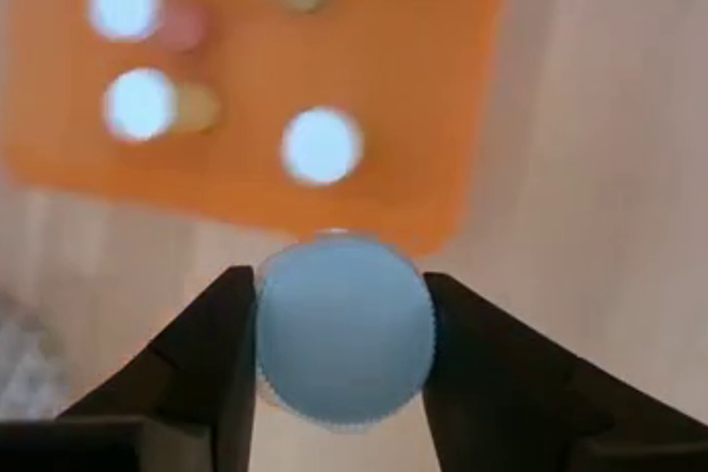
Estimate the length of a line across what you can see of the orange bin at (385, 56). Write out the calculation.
Physical size ≈ 20.0 cm
Edge pixels: (8, 1), (489, 78)
Size in the image = √((489 - 8)² + (78 - 1)²) = 487 px
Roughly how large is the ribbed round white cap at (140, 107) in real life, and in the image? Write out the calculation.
Physical size ≈ 2.6 cm
Edge pixels: (140, 70), (140, 139)
Size in the image = 139 - 70 = 69 px
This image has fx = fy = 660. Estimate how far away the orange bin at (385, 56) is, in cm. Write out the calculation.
Distance from the camera = focal length · physical size / size in the image = 660 · 20.0 / 487 = 27.1 cm
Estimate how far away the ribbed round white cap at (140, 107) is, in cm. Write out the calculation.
Distance from the camera = focal length · physical size / size in the image = 660 · 2.6 / 69 = 24.9 cm
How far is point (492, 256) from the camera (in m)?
0.29
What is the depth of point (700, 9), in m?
0.26
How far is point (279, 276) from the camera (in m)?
0.10
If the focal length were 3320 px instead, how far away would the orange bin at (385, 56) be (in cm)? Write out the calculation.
Distance from the camera = focal length · physical size / size in the image = 3320 · 20.0 / 487 = 136.3 cm
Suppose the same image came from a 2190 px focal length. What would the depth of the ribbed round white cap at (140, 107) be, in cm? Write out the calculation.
Distance from the camera = focal length · physical size / size in the image = 2190 · 2.6 / 69 = 82.5 cm
